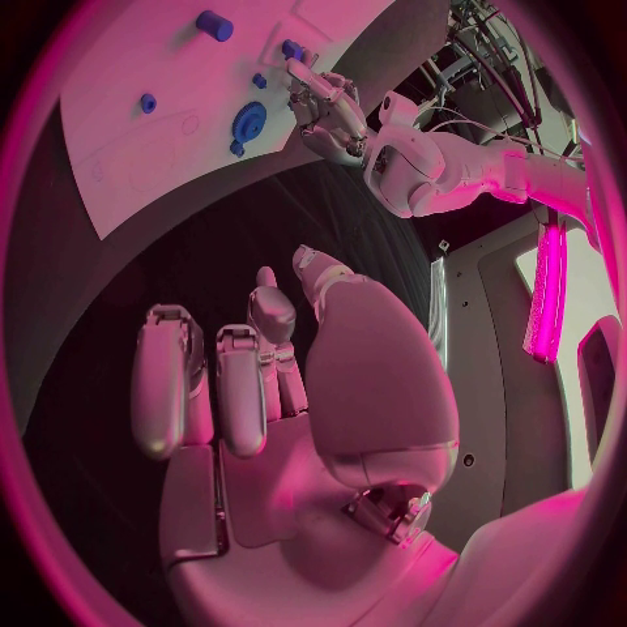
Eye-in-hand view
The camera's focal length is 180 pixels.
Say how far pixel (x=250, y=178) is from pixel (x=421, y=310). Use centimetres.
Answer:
210.7 centimetres
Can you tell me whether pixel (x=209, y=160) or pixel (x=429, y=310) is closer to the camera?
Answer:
pixel (x=209, y=160)
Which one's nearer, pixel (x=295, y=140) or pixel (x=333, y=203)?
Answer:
pixel (x=295, y=140)
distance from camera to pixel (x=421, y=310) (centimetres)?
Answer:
184.5 centimetres
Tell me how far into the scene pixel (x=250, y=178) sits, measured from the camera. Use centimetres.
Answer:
36.9 centimetres
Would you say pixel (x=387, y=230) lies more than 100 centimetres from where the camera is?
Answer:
yes
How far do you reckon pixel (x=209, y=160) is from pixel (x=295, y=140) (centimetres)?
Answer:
27.5 centimetres
